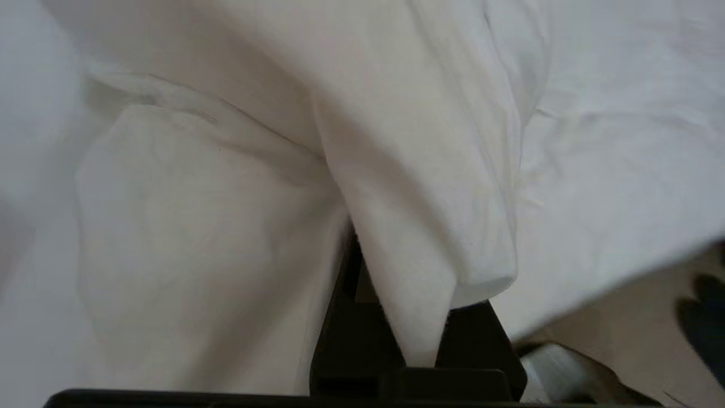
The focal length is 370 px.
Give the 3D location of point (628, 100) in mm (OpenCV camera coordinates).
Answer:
(347, -140, 473)

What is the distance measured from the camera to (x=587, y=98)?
444 millimetres

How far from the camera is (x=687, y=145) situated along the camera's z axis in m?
0.480

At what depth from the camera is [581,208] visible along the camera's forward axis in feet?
1.315

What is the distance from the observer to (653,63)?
51.7 centimetres

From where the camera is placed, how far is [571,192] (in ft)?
1.313

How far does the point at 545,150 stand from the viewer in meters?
0.403

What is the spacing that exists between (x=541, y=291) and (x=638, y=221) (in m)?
0.173

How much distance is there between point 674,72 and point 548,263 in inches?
15.33

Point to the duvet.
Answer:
(413, 237)

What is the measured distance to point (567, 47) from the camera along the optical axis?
1.366 feet

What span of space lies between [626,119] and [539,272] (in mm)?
250

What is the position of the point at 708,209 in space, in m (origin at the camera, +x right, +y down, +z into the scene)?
(0.455, 0.001, 0.478)

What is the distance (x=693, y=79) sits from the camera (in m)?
0.527

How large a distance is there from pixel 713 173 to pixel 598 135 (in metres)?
0.200
